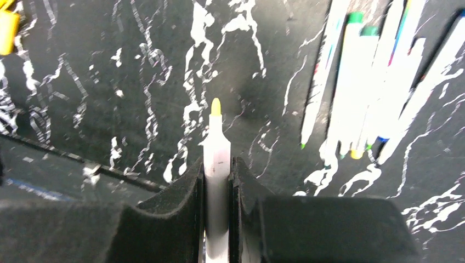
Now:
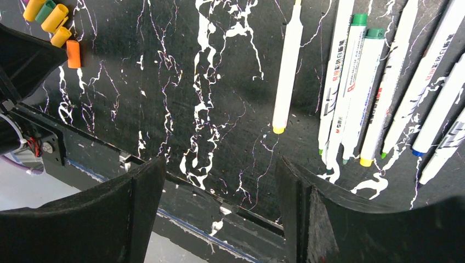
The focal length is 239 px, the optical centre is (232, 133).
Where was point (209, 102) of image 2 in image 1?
[203, 101]
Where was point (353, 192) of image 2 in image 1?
[349, 184]
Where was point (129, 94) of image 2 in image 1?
[100, 95]
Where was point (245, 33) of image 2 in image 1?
[248, 27]
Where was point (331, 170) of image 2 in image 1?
[329, 165]
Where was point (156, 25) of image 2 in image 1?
[140, 14]
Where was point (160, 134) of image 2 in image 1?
[141, 140]
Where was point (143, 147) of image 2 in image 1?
[117, 155]
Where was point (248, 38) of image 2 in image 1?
[249, 33]
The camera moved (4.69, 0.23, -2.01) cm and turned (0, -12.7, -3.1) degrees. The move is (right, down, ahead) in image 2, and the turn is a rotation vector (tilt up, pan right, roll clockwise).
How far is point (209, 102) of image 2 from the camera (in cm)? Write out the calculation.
Match in image 1: (203, 101)
Lens distortion: small
Corrected for the turn = (203, 101) rotated by (0, 12.7, 3.1) degrees = (258, 101)
Parallax in x = 258 - 209 = 49 px
Pixels from centre = 258 - 232 = 26 px
Depth = (focal length * move right - pixels from centre * move ahead) / parallax = (239 * 4.69 - 26 * (-2.01)) / 49 = (1120.91 - (-52.26)) / 49 = 1173.17 / 49 = 23.9 cm
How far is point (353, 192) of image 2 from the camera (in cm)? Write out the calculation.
Match in image 1: (349, 184)
Lens distortion: small
Corrected for the turn = (349, 184) rotated by (0, 12.7, 3.1) degrees = (420, 200)
Parallax in x = 420 - 353 = 67 px
Pixels from centre = 420 - 232 = 188 px
Depth = (focal length * move right - pixels from centre * move ahead) / parallax = (239 * 4.69 - 188 * (-2.01)) / 67 = (1120.91 - (-377.88)) / 67 = 1498.79 / 67 = 22.4 cm
